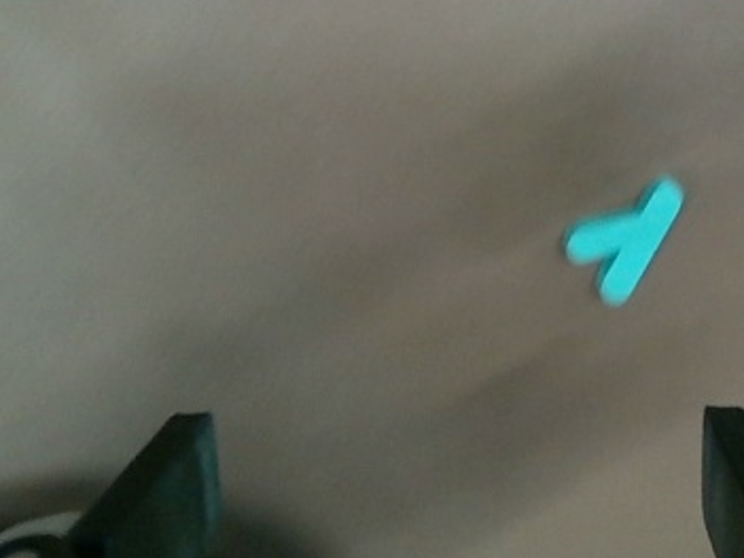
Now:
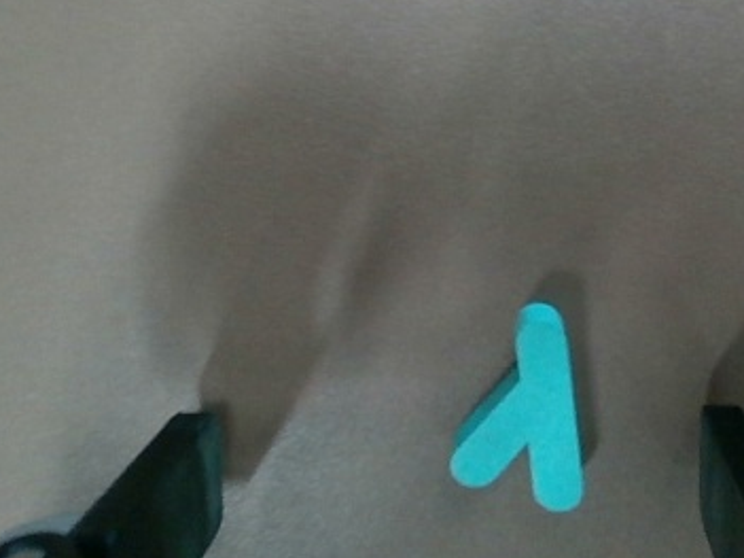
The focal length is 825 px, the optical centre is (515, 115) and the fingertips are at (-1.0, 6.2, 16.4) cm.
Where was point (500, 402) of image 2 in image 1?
[618, 221]
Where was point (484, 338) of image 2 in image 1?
[620, 186]
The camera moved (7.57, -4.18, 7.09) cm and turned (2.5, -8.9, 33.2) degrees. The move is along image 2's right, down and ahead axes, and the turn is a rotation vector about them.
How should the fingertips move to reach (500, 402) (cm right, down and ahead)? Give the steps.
Match in image 1: (618, 221)
Lens distortion: small
With the camera's turn undone = (618, 221) rotated by (-2.5, 8.9, -33.2) degrees = (800, 146)
Disparity in x = 800 - 500 = 300 px
Pixels from centre = 800 - 515 = 285 px
Depth = (focal length * move right - pixels from centre * move ahead) / disparity = (825 * 7.57 - 285 * 7.09) / 300 = (6245.25 - 2020.65) / 300 = 4224.6 / 300 = 14.1 cm
Right of the camera = (x - centre x) * depth / focal length = (500 - 515) * 14.1 / 825 = -0.3 cm
Down from the camera = (y - centre y) * depth / focal length = (402 - 115) * 14.1 / 825 = 4.9 cm
Offset = (right, down, depth) - fingertips = (-0.3, 4.9, 14.1) - (-1.0, 6.2, 16.4) = (0.7, -1.3, -2.3) cm
Between the fingers? maybe
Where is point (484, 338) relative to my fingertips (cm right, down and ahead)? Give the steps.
Match in image 1: (620, 186)
Lens distortion: small
With the camera's turn undone = (620, 186) rotated by (-2.5, 8.9, -33.2) degrees = (781, 115)
Disparity in x = 781 - 484 = 297 px
Pixels from centre = 781 - 515 = 266 px
Depth = (focal length * move right - pixels from centre * move ahead) / disparity = (825 * 7.57 - 266 * 7.09) / 297 = (6245.25 - 1885.94) / 297 = 4359.31 / 297 = 14.7 cm
Right of the camera = (x - centre x) * depth / focal length = (484 - 515) * 14.7 / 825 = -0.6 cm
Down from the camera = (y - centre y) * depth / focal length = (338 - 115) * 14.7 / 825 = 4.0 cm
Offset = (right, down, depth) - fingertips = (-0.6, 4.0, 14.7) - (-1.0, 6.2, 16.4) = (0.4, -2.2, -1.7) cm
Between the fingers? no
